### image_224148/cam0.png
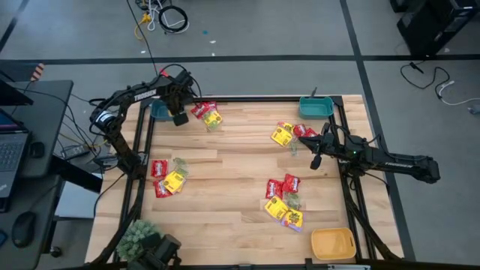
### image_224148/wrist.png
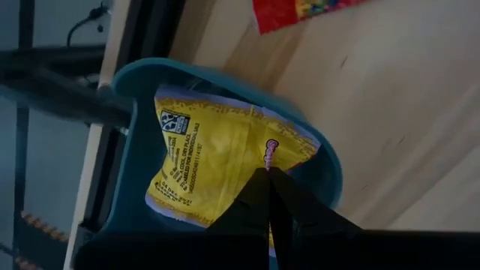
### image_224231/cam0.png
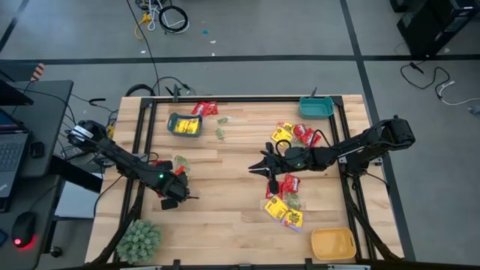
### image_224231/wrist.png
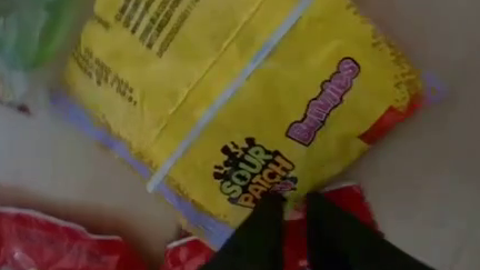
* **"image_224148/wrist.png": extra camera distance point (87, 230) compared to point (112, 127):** 3.7 cm
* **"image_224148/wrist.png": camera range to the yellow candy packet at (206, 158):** 10.2 cm
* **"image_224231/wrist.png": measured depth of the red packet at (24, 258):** 13.1 cm
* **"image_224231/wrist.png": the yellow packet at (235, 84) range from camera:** 8.9 cm
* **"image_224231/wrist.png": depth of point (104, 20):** 9.8 cm
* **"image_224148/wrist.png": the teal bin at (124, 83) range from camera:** 10.1 cm
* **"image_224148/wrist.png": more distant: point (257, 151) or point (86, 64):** point (86, 64)
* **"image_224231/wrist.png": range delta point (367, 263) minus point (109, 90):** -3.8 cm
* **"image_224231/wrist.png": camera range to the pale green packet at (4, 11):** 10.4 cm
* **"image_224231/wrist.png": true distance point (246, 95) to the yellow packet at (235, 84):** 0.3 cm
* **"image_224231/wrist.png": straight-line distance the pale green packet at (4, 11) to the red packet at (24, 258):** 8.4 cm
